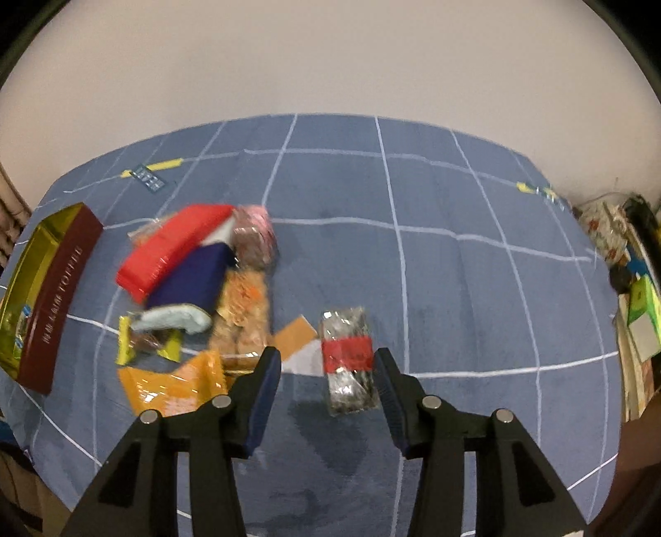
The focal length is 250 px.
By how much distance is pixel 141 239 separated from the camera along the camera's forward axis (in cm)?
18.9

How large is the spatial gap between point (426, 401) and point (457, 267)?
151 mm

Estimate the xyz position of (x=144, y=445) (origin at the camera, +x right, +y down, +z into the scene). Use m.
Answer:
(-0.052, 0.046, 0.048)

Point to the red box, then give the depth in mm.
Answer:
(174, 248), 159 mm

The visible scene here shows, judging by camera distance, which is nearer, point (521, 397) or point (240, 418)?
point (240, 418)

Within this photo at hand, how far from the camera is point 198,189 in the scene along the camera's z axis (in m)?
0.253

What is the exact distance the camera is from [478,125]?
1.013ft

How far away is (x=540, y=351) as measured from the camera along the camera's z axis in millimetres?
154

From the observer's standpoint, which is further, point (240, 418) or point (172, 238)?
point (172, 238)

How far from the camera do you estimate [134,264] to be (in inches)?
6.15

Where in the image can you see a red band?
(349, 359)

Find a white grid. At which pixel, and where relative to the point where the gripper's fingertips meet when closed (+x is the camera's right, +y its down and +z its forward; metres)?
(455, 289), offset (0.102, -0.033, 0.056)

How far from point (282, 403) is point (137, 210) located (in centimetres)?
28.6

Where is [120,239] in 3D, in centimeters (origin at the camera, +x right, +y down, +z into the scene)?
(-24.0, -5.3, 22.1)

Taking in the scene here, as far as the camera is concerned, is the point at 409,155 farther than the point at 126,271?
Yes

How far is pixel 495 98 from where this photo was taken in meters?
0.257

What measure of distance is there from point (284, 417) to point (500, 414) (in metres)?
0.122

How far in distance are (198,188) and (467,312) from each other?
11.93 inches

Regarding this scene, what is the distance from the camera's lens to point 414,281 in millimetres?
189

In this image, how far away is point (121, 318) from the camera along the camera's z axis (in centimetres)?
16.0
